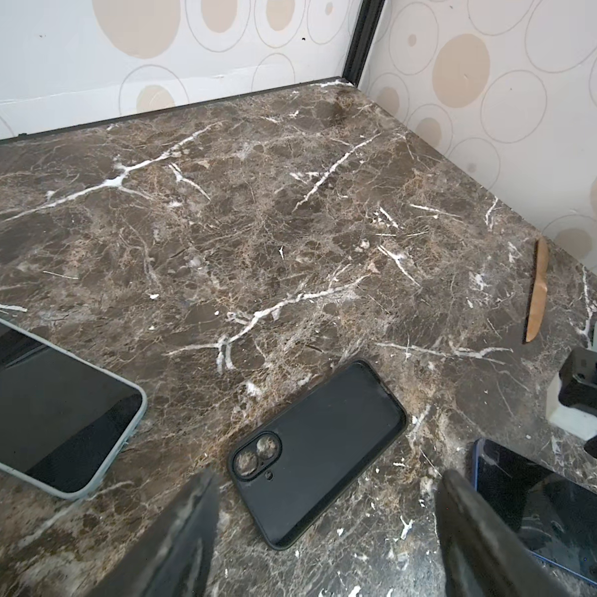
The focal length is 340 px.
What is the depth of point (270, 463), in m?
0.254
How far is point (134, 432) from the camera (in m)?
0.244
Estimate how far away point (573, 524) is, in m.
0.287
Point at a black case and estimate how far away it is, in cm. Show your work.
Pixel: (318, 449)
Edges: (248, 510), (385, 386)
Size in pixels = sqrt((385 - 248)^2 + (510 - 386)^2) = 185 px
Actual size ≈ 14.9 cm
Distance = focal length * actual size / size in pixels = 340 * 14.9 / 185 = 27.4 cm
